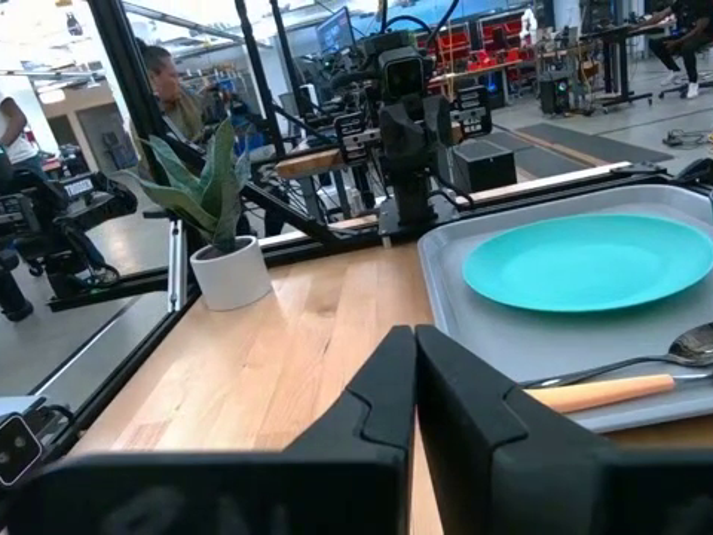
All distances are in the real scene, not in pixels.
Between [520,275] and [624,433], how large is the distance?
0.25 meters

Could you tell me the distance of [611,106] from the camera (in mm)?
4741

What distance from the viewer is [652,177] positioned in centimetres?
70.0

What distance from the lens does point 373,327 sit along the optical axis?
0.50 meters

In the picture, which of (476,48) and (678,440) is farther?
(476,48)

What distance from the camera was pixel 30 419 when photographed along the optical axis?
0.39 metres

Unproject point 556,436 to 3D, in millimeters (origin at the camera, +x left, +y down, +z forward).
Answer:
(-25, 21, 60)

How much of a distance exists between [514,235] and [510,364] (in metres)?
0.26

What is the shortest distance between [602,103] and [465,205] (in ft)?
15.63

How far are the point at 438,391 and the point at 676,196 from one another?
26.28 inches

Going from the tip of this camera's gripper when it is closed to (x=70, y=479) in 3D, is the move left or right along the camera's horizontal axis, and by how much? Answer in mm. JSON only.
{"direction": "left", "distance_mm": 35}

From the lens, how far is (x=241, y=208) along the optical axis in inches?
26.55

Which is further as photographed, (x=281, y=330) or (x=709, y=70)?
(x=709, y=70)

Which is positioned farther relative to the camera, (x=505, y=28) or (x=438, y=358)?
(x=505, y=28)

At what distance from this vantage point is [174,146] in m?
0.71

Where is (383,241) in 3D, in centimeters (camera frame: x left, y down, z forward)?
(-4.2, -3.9, 71.6)

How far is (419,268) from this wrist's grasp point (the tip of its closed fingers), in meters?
0.50

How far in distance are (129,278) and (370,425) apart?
2.469ft

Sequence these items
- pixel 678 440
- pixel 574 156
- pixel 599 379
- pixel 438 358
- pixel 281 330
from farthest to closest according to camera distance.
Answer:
1. pixel 574 156
2. pixel 281 330
3. pixel 599 379
4. pixel 678 440
5. pixel 438 358

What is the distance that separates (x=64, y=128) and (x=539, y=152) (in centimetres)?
404.1

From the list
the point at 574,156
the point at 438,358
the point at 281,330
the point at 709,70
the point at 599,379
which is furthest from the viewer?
the point at 709,70

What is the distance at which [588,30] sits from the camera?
14.665 ft

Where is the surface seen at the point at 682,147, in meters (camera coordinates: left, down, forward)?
(-2.305, -0.845, 3.290)

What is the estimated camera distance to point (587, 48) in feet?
15.00

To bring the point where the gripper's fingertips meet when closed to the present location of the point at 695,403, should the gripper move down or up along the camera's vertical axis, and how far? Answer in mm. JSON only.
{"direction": "down", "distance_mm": 67}

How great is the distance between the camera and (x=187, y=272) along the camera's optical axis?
2.264 ft

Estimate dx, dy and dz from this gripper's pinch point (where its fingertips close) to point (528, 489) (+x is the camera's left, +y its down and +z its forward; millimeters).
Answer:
(-4, 6, -57)
